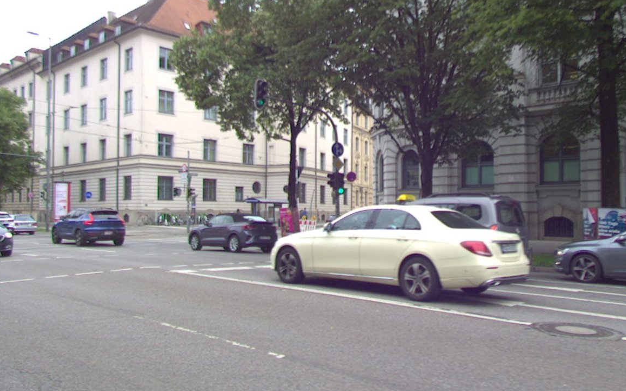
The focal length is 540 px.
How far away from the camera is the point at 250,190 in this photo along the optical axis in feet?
201

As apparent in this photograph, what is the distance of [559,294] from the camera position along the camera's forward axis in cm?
879

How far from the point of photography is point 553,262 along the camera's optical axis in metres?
7.72

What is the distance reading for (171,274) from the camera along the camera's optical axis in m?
11.7

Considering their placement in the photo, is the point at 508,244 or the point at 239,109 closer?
the point at 508,244

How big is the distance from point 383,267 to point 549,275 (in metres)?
2.47

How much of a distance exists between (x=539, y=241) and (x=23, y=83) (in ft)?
269

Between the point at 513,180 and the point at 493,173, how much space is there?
4.44 feet

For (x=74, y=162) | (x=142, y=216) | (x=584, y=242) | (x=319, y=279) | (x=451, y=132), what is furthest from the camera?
(x=74, y=162)

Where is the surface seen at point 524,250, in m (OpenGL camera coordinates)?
(2.88, -0.73, -7.18)

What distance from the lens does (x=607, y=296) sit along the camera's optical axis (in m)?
8.88

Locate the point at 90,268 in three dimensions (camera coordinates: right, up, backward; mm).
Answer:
(-5267, -1703, -13352)

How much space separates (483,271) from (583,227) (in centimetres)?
967

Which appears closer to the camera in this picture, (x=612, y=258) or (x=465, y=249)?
(x=465, y=249)

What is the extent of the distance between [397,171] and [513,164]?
7347 millimetres

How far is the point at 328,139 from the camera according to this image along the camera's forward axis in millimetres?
71236

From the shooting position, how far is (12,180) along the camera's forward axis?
54.7 m

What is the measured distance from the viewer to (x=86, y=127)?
61017 millimetres

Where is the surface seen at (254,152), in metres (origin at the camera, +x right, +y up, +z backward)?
(-6.55, 4.70, -61.85)

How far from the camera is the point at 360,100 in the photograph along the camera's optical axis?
21.4 metres

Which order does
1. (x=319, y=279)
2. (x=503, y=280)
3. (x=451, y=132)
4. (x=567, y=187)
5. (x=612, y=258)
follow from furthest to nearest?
1. (x=567, y=187)
2. (x=451, y=132)
3. (x=612, y=258)
4. (x=319, y=279)
5. (x=503, y=280)

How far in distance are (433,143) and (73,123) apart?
2144 inches

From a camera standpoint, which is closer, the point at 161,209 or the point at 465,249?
the point at 465,249
